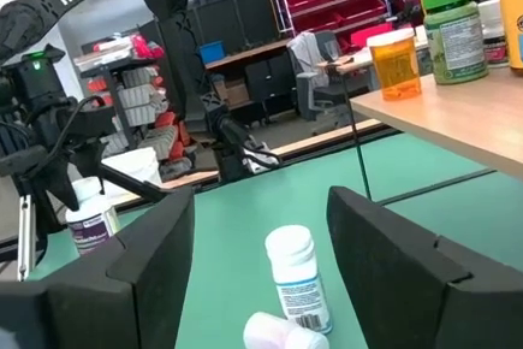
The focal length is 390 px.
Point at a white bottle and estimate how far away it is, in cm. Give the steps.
Pixel: (289, 242)
Edge pixels: (276, 285), (319, 276)
Apparent span = sqrt((319 - 276)**2 + (285 - 276)**2) = 44 px
Physical span ~ 3.5 cm
Distance from the camera = focal length * physical span / apparent span = 390 * 3.5 / 44 = 31.0 cm
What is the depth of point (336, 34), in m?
3.59
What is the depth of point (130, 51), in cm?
273.8
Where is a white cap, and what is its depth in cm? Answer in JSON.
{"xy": [396, 36], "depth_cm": 39.0}
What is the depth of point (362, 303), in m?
0.09
